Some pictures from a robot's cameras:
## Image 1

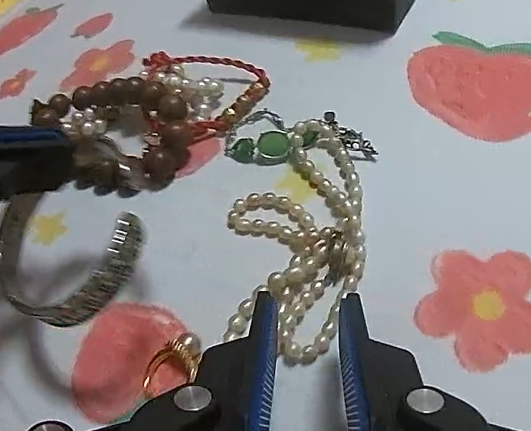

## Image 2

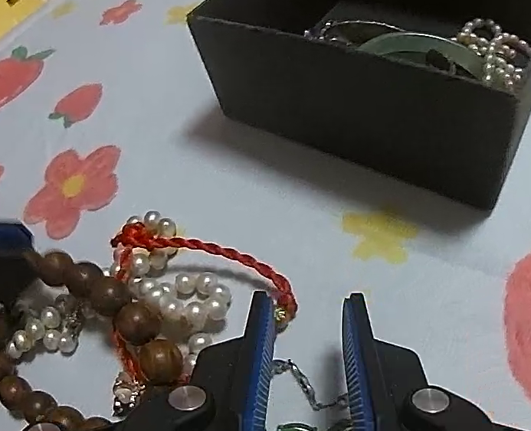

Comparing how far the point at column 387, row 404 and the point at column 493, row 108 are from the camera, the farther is the point at column 493, row 108.
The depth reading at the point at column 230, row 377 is 90 millimeters.
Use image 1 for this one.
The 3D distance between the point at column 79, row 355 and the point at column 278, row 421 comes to 77 millimeters.
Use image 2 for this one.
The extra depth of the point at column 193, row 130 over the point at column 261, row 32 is 62 millimeters.
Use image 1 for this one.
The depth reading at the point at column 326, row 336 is 145 millimeters.
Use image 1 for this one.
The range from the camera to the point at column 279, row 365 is 143 millimeters.
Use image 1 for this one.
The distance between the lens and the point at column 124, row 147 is 224 millimeters.
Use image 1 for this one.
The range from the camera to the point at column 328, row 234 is 165 millimeters.
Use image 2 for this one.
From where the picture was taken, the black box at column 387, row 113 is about 149 millimeters away.
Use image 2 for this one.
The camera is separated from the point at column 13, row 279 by 148 millimeters.
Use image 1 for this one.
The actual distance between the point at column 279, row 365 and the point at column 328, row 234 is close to 49 millimeters.
